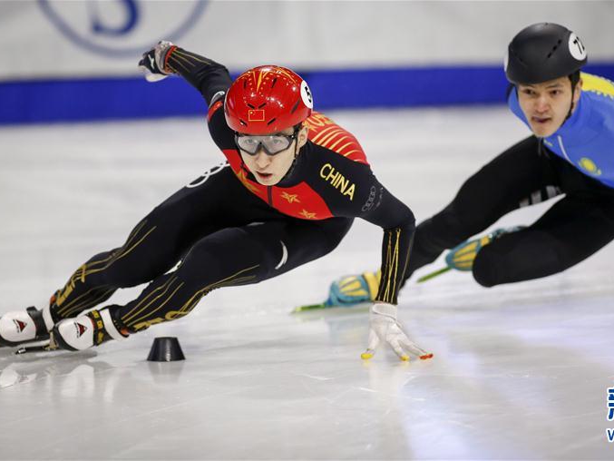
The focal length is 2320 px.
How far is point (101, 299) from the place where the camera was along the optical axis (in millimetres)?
8160

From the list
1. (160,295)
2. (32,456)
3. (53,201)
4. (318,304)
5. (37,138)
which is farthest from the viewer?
(37,138)

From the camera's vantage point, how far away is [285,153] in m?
7.17

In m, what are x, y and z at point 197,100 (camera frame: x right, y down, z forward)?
(-1.17, -1.39, 24.82)

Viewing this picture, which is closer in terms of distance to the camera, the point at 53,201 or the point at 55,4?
the point at 53,201

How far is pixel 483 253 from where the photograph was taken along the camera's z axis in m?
9.09

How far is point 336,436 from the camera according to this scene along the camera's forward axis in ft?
19.3

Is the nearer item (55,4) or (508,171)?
(508,171)

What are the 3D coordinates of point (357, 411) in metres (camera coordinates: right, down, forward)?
(0.14, 0.49, 6.33)

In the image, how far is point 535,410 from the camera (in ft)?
20.6

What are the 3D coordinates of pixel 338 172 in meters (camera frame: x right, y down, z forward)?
(0.10, -0.18, 7.39)

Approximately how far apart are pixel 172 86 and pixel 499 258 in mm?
15961

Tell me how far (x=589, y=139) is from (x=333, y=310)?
4.38 feet

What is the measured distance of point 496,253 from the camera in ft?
29.5

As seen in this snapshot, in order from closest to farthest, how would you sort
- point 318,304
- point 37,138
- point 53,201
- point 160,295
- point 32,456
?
point 32,456, point 160,295, point 318,304, point 53,201, point 37,138

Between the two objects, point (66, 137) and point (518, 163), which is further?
point (66, 137)

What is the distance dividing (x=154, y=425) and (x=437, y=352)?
176 centimetres

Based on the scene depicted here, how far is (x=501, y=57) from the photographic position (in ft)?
82.1

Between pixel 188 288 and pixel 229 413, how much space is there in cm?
114

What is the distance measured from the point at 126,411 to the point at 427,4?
60.1 ft

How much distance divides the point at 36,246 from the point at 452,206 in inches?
123

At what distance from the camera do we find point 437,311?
29.7 feet

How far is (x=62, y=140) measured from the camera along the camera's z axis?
67.8ft
